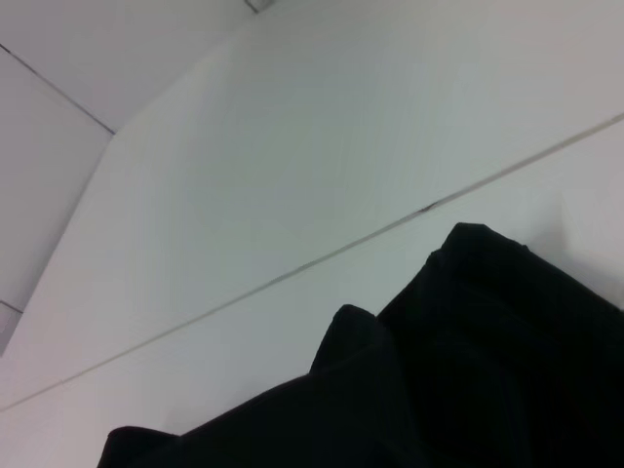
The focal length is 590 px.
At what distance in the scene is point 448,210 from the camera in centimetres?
36.4

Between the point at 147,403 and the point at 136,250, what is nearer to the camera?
the point at 147,403

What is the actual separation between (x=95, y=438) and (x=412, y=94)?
0.39m

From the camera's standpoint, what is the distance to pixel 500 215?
332 millimetres

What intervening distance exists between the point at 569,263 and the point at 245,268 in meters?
0.28

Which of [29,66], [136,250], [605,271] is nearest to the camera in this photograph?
[605,271]

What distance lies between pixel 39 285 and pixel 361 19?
24.95 inches

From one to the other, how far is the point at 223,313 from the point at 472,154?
9.26 inches

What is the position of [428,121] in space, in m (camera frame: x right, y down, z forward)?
(0.082, -0.084, 0.436)

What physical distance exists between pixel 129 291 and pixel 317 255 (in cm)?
30.4

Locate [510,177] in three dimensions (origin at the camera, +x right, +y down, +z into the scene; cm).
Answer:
(11.1, -3.4, 34.4)

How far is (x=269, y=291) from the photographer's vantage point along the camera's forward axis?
45.4cm

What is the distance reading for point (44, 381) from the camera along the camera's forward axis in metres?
0.67

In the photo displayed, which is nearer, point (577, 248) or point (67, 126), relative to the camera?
point (577, 248)

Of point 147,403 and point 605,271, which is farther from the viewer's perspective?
point 147,403

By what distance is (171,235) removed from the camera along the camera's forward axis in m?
0.66

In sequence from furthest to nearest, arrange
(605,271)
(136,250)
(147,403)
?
(136,250) > (147,403) > (605,271)

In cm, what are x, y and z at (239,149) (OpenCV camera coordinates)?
(-8.9, -9.8, 66.9)

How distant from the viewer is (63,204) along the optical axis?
1030mm

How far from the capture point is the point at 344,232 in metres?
0.43

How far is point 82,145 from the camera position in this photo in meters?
1.09

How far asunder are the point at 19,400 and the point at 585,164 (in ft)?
2.18

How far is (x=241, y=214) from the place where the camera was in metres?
0.57
